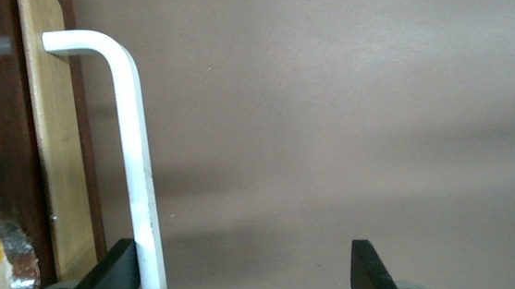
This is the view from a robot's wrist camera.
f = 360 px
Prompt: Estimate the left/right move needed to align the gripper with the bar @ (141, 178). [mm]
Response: That's 39 mm to the left.

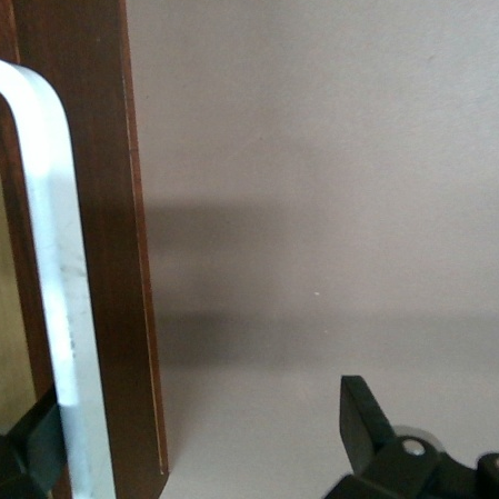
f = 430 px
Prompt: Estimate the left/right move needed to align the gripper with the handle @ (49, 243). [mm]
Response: That's 40 mm to the left.

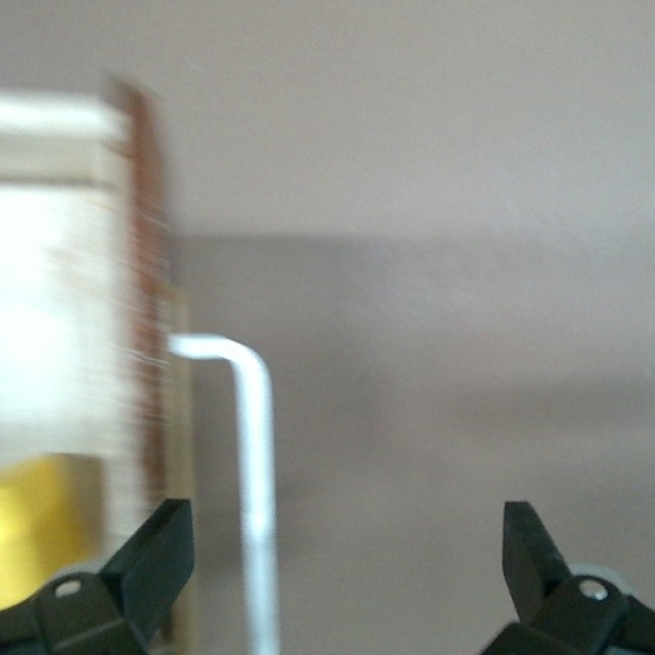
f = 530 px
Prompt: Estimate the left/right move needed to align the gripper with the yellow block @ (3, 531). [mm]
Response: That's 156 mm to the left.

